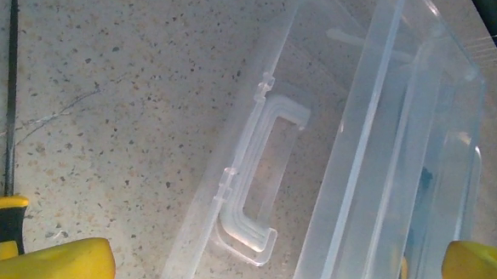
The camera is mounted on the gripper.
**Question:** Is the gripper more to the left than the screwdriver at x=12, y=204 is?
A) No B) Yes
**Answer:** A

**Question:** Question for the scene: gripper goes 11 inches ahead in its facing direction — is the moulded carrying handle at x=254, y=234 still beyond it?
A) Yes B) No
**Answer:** B

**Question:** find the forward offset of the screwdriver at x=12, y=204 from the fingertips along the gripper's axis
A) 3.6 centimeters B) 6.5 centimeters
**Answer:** B

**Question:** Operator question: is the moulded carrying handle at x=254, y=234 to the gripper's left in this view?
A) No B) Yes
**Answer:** B

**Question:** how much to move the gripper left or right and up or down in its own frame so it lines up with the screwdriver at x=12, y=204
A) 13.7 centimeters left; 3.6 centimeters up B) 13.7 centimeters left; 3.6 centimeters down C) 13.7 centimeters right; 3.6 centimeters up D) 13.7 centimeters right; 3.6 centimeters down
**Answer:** B

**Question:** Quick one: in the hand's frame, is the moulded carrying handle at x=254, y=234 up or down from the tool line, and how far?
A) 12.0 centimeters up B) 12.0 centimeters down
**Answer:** B

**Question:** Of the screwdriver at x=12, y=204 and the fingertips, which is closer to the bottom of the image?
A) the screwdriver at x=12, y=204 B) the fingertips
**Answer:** B

